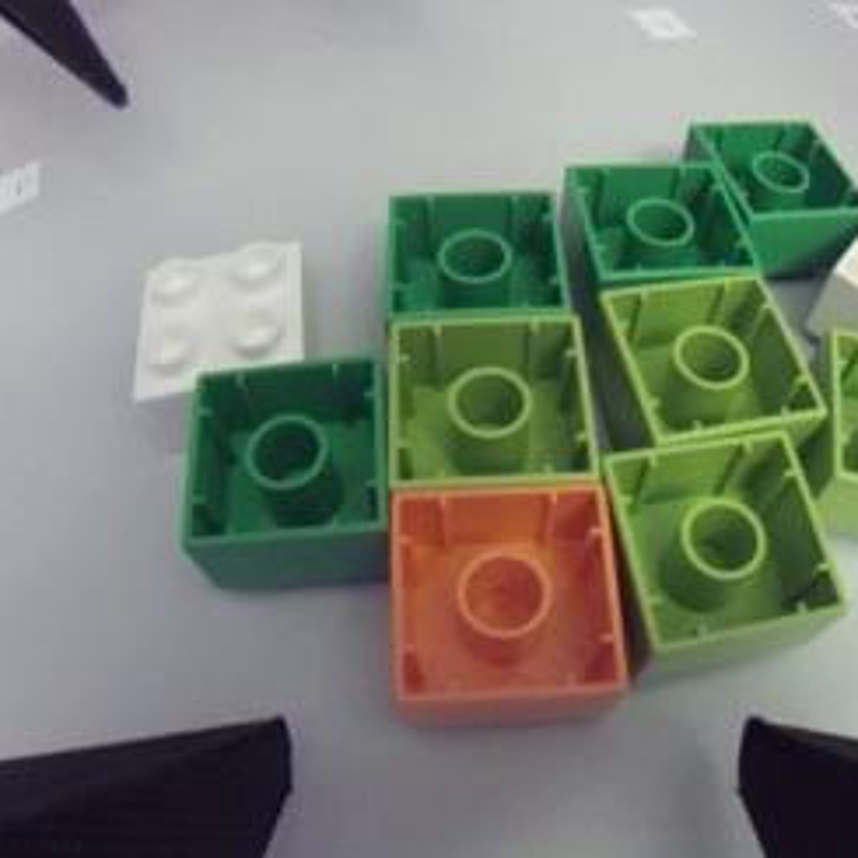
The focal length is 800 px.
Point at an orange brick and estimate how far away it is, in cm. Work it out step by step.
Position in the image: (499, 600)
Opposite edges: (502, 484), (512, 718)
Apparent size = √((512 − 502)² + (718 − 484)²) = 234 px
Actual size ≈ 3.4 cm
Depth = focal length × actual size ÷ apparent size = 800 × 3.4 ÷ 234 = 11.6 cm
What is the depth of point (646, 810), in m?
0.12
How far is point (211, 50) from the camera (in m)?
0.20
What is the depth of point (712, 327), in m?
0.13
